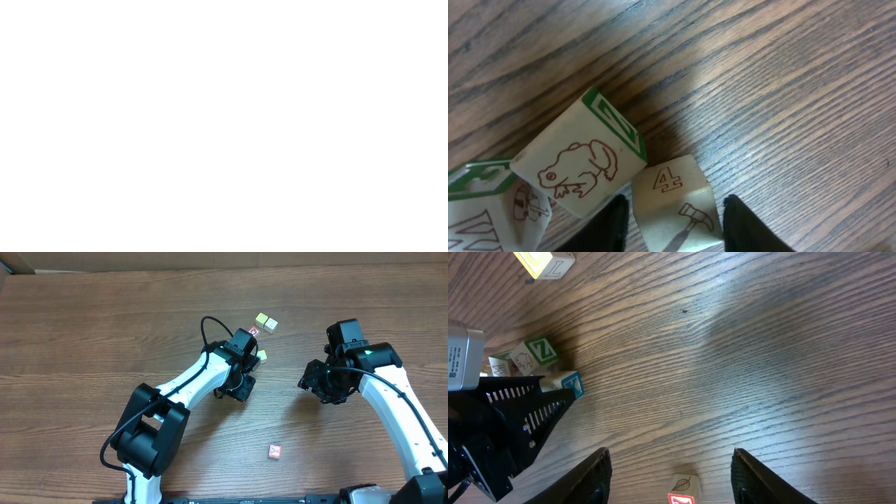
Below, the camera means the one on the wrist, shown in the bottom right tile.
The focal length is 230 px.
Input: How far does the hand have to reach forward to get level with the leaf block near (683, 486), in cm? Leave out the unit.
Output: 10.9
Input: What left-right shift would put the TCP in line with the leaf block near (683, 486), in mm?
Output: right by 15
